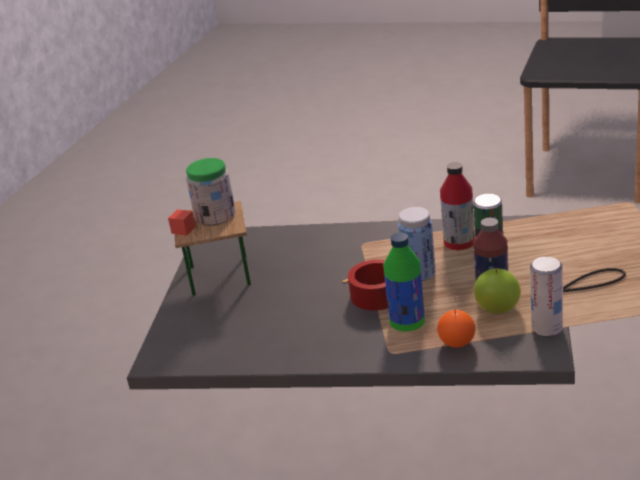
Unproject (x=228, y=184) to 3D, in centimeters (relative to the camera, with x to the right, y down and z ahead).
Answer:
(-17.6, -10.7, 192.5)

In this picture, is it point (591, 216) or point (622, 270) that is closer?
point (622, 270)

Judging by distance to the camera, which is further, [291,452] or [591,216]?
[291,452]

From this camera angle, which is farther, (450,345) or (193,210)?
(193,210)

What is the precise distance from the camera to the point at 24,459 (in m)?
2.76

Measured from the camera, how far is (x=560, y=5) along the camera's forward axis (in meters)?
3.65

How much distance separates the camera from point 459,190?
193.0cm

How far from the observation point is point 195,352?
5.922 ft

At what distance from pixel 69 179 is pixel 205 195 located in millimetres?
2540

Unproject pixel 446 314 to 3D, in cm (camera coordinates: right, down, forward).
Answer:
(21.6, 12.7, 171.1)

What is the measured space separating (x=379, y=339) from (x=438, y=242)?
0.34 m

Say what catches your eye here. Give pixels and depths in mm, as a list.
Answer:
- jar (210, 191): 1901 mm

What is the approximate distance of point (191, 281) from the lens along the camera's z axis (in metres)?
1.95

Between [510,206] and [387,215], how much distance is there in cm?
44.5

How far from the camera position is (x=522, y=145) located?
4.03m

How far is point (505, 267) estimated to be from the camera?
182.2 cm

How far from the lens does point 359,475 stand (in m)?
2.54

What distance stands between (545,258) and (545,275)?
4.4 cm
